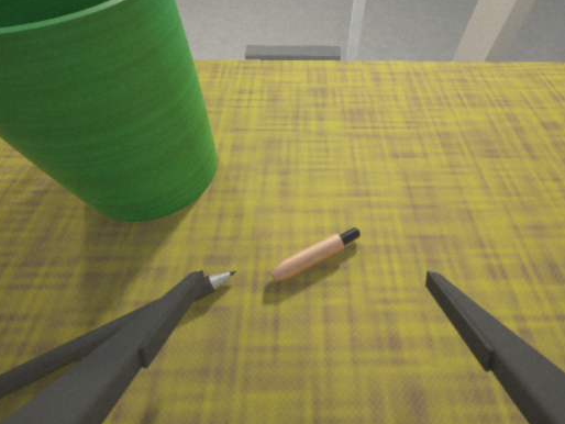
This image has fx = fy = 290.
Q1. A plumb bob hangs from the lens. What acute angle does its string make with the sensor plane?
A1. 57°

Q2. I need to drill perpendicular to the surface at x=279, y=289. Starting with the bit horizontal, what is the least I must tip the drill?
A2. 90°

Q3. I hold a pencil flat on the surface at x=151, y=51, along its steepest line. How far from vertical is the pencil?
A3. 1°

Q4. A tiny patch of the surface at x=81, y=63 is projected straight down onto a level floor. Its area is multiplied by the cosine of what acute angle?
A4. 90°

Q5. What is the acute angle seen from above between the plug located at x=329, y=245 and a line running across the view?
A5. 27°

